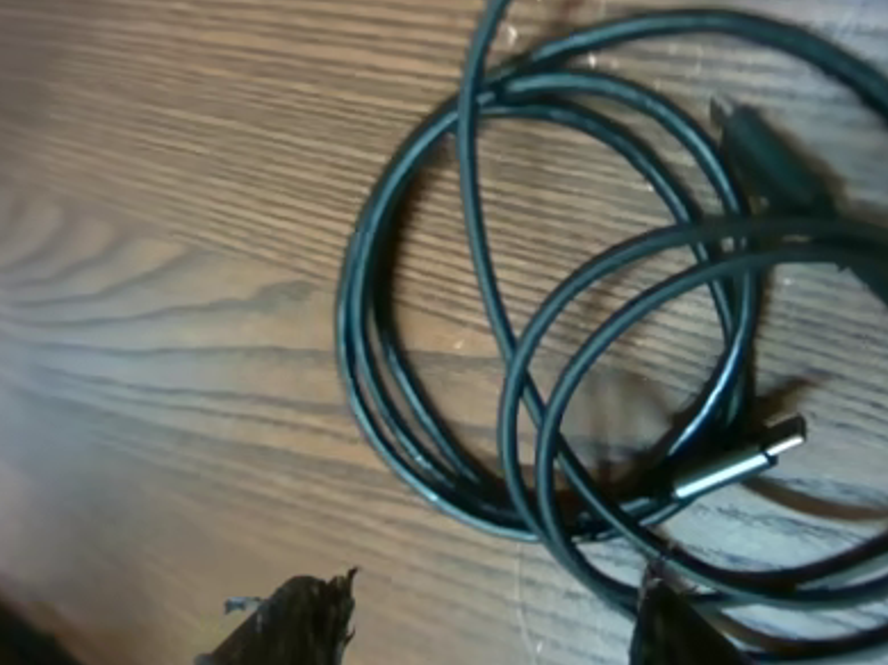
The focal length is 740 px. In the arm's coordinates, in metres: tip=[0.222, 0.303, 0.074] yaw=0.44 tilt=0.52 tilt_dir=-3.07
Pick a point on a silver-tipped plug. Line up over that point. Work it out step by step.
Silver-tipped plug: at (741, 463)
Spot straight below the gripper: (670, 422)
Gap right in the picture ≈ 0.018 m
Gap up in the picture ≈ -0.003 m
Picture right, in the arm's axes = (cos(yaw), sin(yaw)) = (cos(0.44), sin(0.44)) = (0.905, 0.426)
Picture up, in the arm's axes = (-sin(yaw), cos(yaw)) = (-0.426, 0.905)
Move = gap right × picture right + gap up × picture up = 0.018 × (0.905, 0.426) + (-0.003) × (-0.426, 0.905) = (0.018, 0.005) m
New position = tip + move = (0.222, 0.303) + (0.018, 0.005) = (0.240, 0.308) m
Distance to move = √(0.018² + 0.005²) = 0.019 m
Lined up before the move (within 0.02 m)? 0.019 < 0.02, so yes
